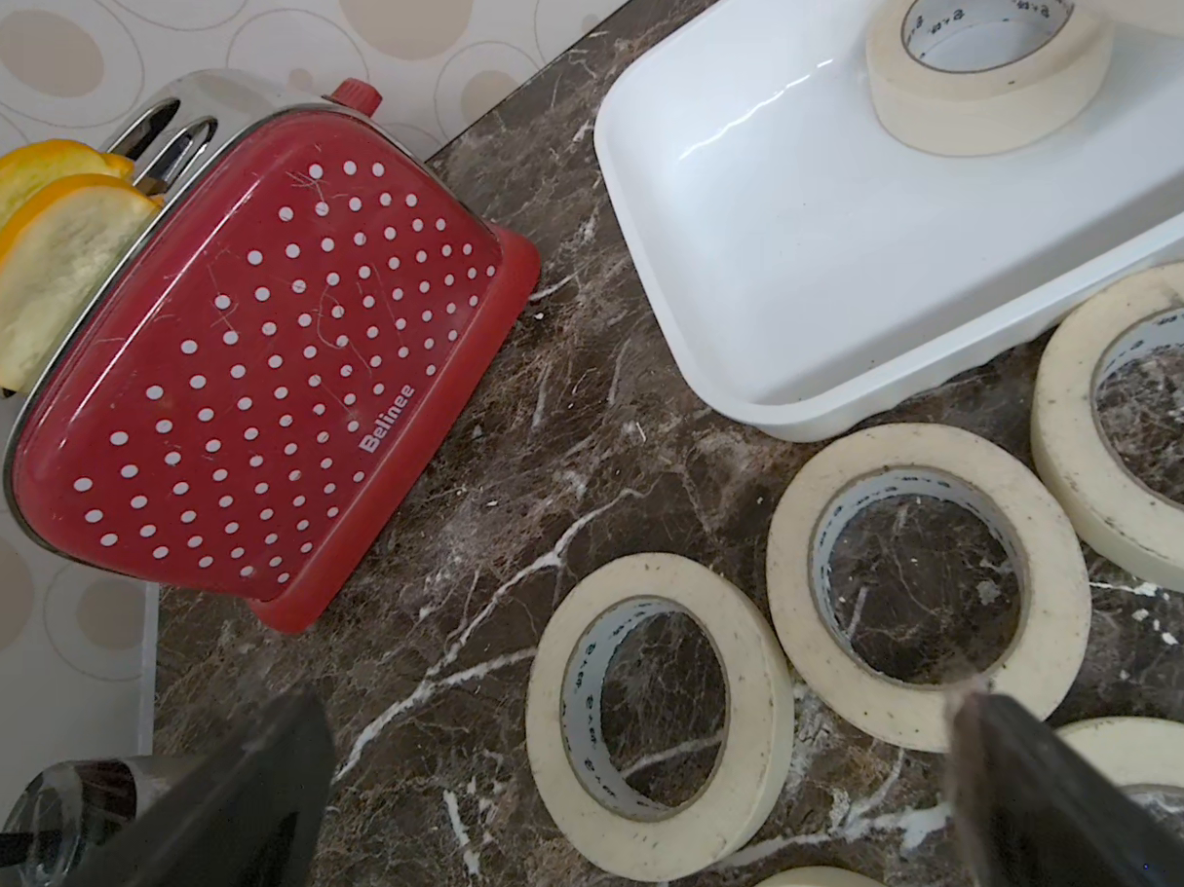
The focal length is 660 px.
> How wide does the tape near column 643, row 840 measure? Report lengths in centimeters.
approx. 11.8 cm
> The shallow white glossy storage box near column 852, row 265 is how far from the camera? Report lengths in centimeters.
approx. 35.9 cm
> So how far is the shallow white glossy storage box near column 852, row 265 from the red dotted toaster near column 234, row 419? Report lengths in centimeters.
approx. 32.8 cm
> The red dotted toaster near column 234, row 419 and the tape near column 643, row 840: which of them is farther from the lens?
the red dotted toaster
